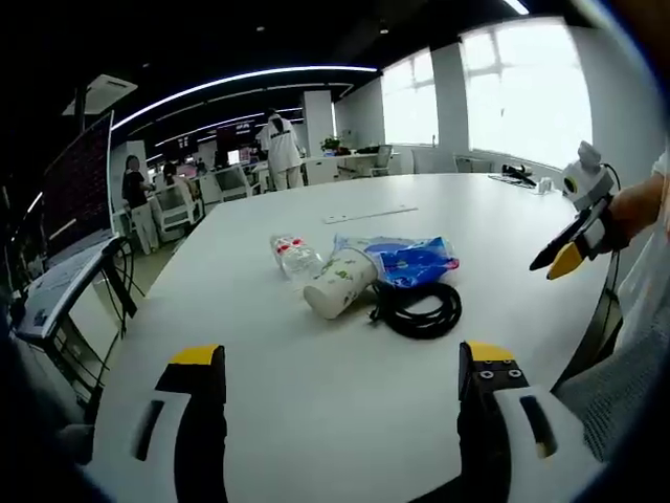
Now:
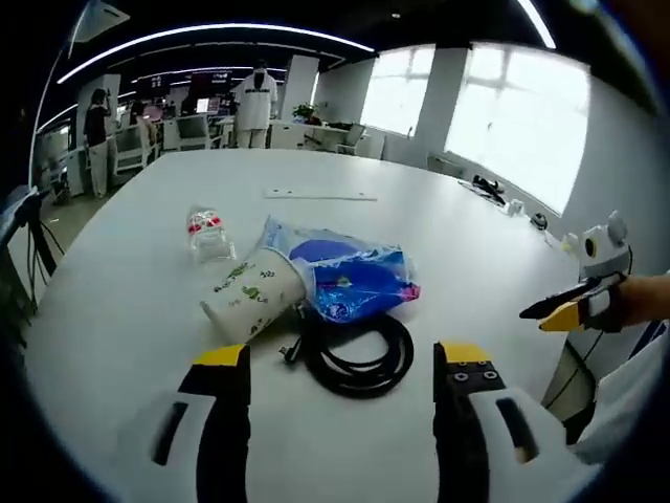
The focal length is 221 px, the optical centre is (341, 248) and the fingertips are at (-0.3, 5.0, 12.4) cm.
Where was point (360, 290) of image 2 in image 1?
[415, 268]
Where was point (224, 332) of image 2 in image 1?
[323, 309]
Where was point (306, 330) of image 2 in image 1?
[381, 299]
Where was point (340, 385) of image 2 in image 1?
[413, 330]
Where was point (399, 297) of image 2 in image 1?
[444, 267]
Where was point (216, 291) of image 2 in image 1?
[315, 279]
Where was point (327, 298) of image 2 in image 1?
[392, 275]
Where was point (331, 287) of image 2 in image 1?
[393, 269]
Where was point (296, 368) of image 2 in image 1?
[378, 325]
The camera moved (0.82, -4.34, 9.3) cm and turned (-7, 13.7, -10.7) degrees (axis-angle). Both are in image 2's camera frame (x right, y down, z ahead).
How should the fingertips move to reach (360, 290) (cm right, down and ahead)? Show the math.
Same point in image 1: (415, 268)
Lens distortion: small
With the camera's turn undone = (415, 268) rotated by (7, -13.7, 10.7) degrees = (357, 249)
Disparity in y = 249 - 290 = -41 px
Pixels from centre = 249 - 248 = 1 px
Depth = (focal length * move down - pixels from centre * move ahead) / disparity = (221 * (-4.34) - 1 * 9.3) / (-41) = (-959.14 - 9.3) / (-41) = -968.44 / (-41) = 23.6 cm
Right of the camera = (x - centre x) * depth / focal length = (360 - 341) * 23.6 / 221 = 2.0 cm
Down from the camera = (y - centre y) * depth / focal length = (290 - 248) * 23.6 / 221 = 4.5 cm
Offset = (right, down, depth) - fingertips = (2.0, 4.5, 23.6) - (-0.3, 5.0, 12.4) = (2.3, -0.5, 11.2) cm
Between the fingers? no
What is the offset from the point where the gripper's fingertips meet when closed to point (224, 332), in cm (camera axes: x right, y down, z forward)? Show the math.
Same point in image 1: (323, 309)
Lens distortion: too large to triangulate
Depth: about 15.2 cm
Right of the camera: about -9.5 cm
Down from the camera: about 6.8 cm
Offset = (right, down, depth) - fingertips = (-9.5, 6.8, 15.2) - (-0.3, 5.0, 12.4) = (-9.2, 1.8, 2.8) cm
Between the fingers? no
